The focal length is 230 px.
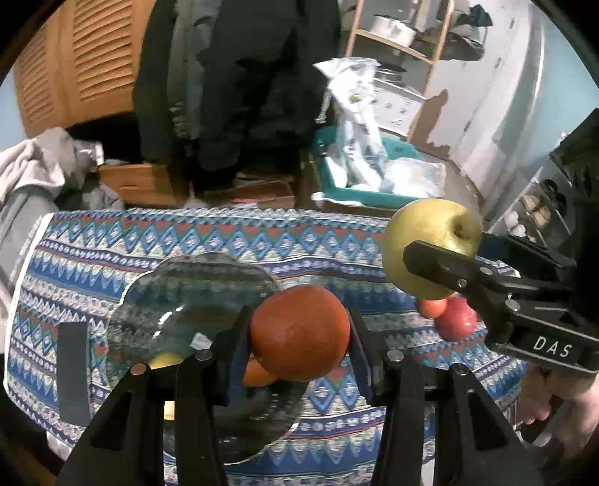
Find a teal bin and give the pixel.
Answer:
(356,186)

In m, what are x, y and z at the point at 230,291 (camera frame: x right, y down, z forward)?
(-0.084, 0.049, 0.277)

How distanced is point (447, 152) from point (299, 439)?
2124 mm

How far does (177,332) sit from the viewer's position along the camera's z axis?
25.3 cm

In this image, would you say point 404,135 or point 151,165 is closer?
point 151,165

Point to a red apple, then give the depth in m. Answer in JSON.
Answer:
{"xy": [456, 321], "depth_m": 0.282}

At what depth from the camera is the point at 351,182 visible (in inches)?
21.95

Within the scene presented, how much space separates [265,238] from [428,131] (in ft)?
5.734

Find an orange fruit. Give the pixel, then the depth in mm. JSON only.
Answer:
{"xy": [432, 308], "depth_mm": 304}

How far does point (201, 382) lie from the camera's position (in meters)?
0.062

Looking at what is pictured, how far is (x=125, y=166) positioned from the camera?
59.3 centimetres

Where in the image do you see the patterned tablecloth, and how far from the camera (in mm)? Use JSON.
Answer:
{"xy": [224, 239], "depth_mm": 329}

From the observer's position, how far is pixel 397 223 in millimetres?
132

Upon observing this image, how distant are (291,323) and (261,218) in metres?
0.282

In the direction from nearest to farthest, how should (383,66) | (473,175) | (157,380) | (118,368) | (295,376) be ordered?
1. (157,380)
2. (295,376)
3. (118,368)
4. (383,66)
5. (473,175)

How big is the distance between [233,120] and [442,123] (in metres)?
1.697

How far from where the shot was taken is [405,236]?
12.5cm

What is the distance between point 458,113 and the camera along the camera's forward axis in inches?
47.36

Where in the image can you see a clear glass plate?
(195,292)

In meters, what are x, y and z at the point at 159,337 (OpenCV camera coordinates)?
(-0.179, 0.111, 0.243)

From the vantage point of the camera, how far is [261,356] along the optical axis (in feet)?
0.304
